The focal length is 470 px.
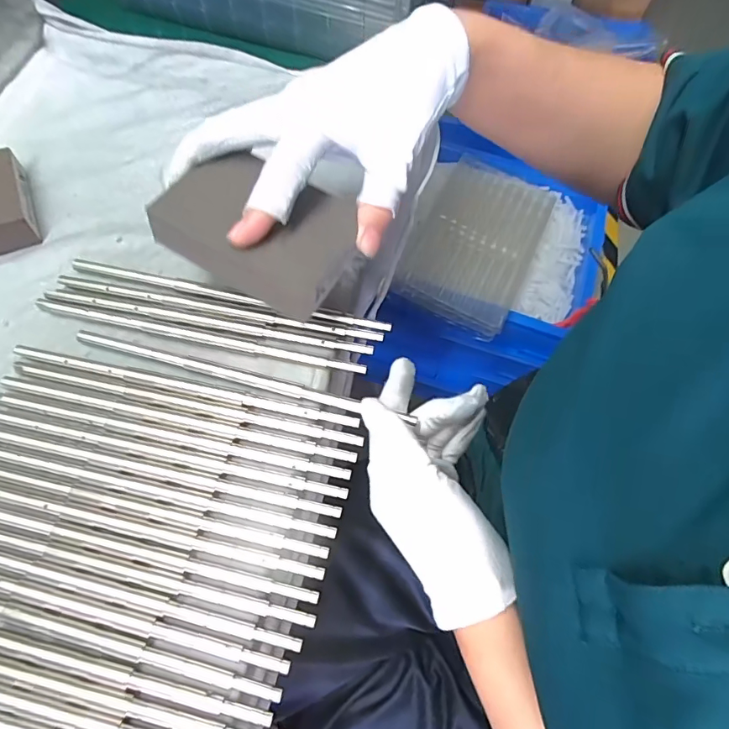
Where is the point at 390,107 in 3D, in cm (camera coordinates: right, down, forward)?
(1.3, -13.2, 24.2)

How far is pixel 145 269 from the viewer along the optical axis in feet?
1.02

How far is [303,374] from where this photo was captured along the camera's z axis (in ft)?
0.96

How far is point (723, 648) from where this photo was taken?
0.447 feet

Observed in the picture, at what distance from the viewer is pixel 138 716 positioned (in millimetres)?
216

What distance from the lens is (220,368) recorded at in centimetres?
28.4

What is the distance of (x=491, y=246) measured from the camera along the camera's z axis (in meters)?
0.70

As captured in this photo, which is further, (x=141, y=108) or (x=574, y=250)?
(x=574, y=250)

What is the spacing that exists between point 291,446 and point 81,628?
0.433 ft

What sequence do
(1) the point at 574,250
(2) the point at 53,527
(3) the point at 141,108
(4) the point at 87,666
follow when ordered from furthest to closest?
(1) the point at 574,250 > (3) the point at 141,108 > (2) the point at 53,527 > (4) the point at 87,666

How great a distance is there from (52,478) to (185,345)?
10.1 centimetres

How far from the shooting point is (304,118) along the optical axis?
239 mm

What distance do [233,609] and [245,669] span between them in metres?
0.03

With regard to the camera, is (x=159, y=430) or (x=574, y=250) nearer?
(x=159, y=430)

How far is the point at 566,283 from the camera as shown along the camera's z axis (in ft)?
2.48

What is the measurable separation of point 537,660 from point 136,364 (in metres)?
0.26

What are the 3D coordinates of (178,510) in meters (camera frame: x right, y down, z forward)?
(-0.099, 0.078, 0.251)

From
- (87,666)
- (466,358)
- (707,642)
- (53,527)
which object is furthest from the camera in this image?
(466,358)

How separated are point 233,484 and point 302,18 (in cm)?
35.5

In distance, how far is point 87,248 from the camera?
1.045 feet

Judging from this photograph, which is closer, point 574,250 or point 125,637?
point 125,637

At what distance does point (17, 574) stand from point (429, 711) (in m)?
0.28

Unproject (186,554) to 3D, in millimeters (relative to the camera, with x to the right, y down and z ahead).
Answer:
(-92, 98, 243)
